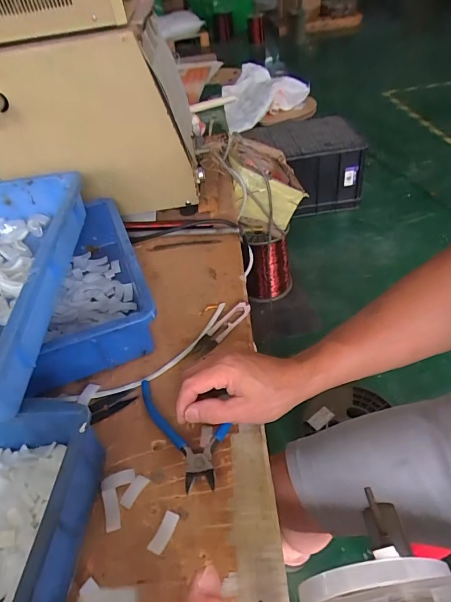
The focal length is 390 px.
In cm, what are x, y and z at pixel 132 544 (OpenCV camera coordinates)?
(-8.0, 20.9, 33.5)

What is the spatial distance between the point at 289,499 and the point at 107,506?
0.915 ft

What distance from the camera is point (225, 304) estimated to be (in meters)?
0.524

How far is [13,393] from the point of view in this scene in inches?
13.15

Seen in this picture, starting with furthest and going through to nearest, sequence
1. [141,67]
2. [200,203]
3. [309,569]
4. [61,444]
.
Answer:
[309,569] > [200,203] > [141,67] > [61,444]

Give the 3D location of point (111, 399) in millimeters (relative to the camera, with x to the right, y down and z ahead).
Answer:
(-129, 112, 442)

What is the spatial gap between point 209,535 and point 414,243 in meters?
1.736

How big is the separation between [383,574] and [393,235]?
178.2 centimetres

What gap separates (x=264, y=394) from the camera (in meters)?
0.371

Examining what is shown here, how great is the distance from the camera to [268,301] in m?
1.536

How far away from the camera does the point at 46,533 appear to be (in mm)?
282

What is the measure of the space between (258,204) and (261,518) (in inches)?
24.08

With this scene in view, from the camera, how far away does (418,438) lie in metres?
0.443

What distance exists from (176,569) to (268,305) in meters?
1.229

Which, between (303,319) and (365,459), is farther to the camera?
(303,319)

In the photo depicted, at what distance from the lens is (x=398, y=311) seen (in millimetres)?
388

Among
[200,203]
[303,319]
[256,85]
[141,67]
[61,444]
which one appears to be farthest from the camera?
[256,85]

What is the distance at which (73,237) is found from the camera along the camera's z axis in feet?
1.795

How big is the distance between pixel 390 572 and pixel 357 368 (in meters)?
0.199

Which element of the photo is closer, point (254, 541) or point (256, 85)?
point (254, 541)

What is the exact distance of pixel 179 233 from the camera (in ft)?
2.158

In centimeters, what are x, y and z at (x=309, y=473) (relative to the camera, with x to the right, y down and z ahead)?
(10.6, 21.8, 49.0)

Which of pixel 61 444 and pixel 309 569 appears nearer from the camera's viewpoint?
pixel 61 444
